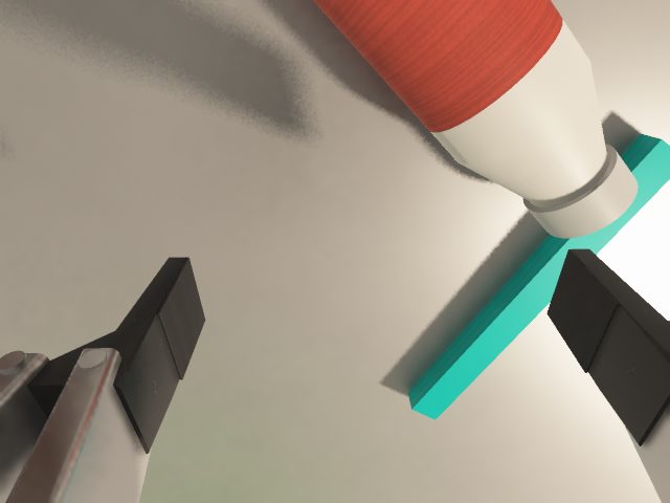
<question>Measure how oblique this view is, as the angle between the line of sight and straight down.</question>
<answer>26°</answer>
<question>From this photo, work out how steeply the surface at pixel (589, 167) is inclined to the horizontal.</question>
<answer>22°</answer>
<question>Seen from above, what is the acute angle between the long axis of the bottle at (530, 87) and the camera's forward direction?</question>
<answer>43°</answer>
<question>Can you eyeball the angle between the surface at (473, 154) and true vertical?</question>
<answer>34°</answer>
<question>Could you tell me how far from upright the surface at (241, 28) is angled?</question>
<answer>90°</answer>
